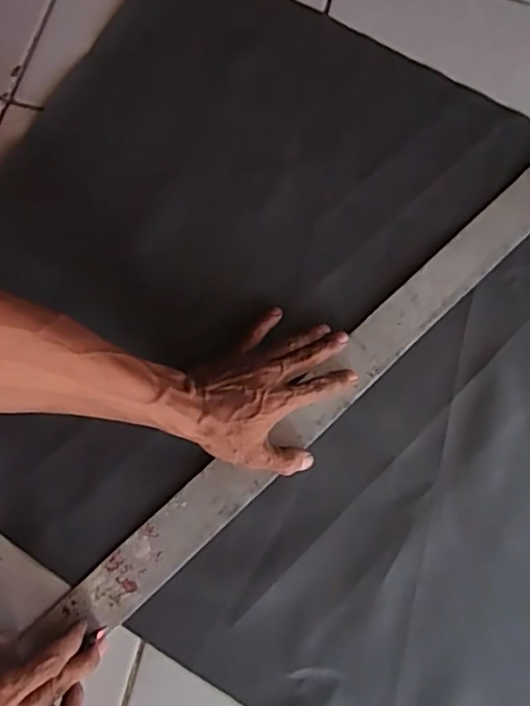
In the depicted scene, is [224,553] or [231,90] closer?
[224,553]

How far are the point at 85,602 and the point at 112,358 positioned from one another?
9.06 inches

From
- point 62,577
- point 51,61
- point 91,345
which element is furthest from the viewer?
point 51,61

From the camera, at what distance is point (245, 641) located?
502 millimetres

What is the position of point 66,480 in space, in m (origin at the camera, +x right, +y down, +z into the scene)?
(-0.181, 0.113, 0.502)

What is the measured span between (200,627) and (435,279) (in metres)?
0.389

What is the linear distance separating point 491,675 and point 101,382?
410mm

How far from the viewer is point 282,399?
50.4 cm

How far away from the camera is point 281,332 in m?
0.549

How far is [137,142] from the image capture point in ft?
1.852

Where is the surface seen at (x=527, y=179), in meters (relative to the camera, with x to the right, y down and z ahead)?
(0.263, -0.181, 0.628)

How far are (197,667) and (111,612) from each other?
8.5 cm

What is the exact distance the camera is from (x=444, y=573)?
535mm

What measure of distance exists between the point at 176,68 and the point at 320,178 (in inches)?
7.82

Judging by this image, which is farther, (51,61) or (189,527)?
(51,61)

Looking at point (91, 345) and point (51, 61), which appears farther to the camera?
point (51, 61)

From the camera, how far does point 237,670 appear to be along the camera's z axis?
49.7 centimetres

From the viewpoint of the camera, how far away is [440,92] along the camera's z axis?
2.052 ft

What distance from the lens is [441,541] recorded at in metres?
0.540

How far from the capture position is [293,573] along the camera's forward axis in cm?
52.1

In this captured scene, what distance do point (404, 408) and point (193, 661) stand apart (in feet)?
0.950

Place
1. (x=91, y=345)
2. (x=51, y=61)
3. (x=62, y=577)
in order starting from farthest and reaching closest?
(x=51, y=61), (x=62, y=577), (x=91, y=345)

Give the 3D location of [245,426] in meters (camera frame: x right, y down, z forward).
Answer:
(-0.021, 0.060, 0.487)
